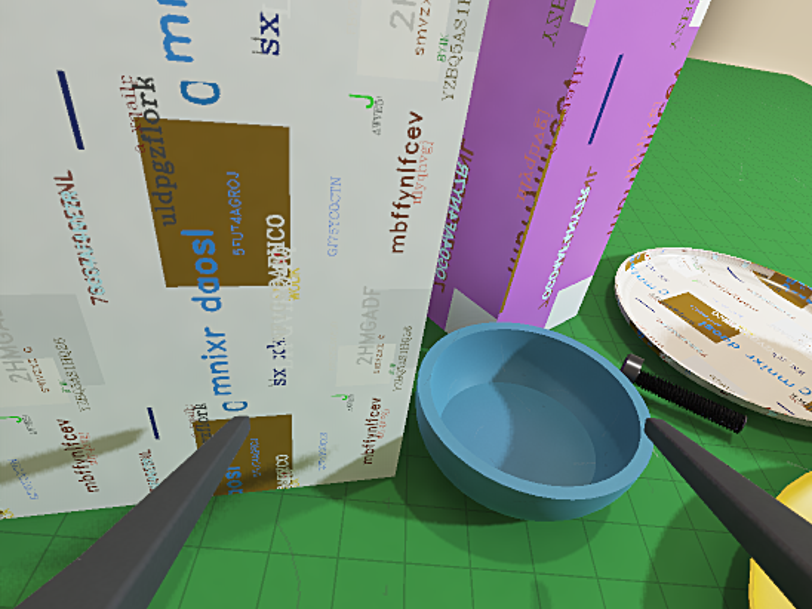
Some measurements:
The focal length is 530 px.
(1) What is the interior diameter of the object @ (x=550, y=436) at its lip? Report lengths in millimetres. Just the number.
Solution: 68
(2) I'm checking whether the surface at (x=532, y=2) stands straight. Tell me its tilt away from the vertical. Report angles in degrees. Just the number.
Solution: 0
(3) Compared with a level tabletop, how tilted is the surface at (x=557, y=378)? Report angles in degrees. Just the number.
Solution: 66
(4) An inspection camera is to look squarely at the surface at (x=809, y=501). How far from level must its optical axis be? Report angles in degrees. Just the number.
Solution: 60
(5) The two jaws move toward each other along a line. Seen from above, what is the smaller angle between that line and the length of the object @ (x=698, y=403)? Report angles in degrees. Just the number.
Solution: 32
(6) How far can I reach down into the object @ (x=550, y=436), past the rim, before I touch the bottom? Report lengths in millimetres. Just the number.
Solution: 21
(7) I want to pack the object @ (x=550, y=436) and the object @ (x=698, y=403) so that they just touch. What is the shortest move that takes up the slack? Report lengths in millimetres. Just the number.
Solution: 20
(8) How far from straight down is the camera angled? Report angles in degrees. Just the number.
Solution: 54
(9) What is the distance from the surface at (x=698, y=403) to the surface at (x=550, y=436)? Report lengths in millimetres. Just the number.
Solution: 64
